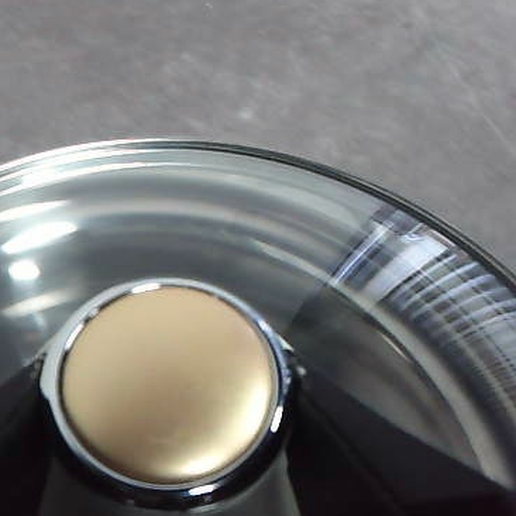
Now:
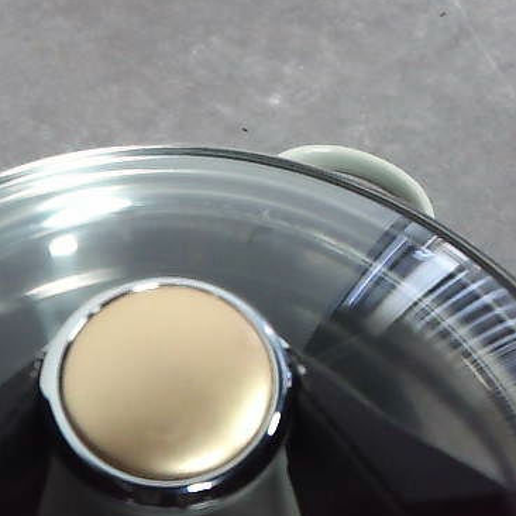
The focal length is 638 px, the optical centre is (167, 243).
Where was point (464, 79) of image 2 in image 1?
[428, 89]
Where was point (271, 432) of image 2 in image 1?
moved
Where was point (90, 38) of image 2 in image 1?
[66, 58]
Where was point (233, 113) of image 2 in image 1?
[206, 128]
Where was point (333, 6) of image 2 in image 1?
[301, 20]
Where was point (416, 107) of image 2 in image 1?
[382, 118]
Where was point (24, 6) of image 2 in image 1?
[1, 27]
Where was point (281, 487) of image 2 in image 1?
moved
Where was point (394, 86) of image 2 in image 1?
[360, 98]
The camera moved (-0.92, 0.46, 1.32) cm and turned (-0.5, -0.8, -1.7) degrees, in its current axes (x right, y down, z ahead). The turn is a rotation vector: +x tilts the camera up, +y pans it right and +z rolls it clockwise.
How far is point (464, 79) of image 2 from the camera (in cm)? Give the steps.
Match in image 1: (428, 89)
Lens distortion: small
With the camera's turn undone = (428, 89) rotated by (0.5, 0.8, 1.7) degrees = (444, 90)
Parallax in x = 444 − 464 = -20 px
Pixels from centre = 444 − 167 = 277 px
Depth = (focal length × move right − pixels from centre × move ahead) / parallax = (638 × (-0.92) − 277 × 1.32) / (-20) = (-586.96 − 365.64) / (-20) = -952.6 / (-20) = 47.6 cm
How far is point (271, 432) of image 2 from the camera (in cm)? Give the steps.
Match in image 1: it moved, so can't triangulate
Depth ≈ 9.7 cm
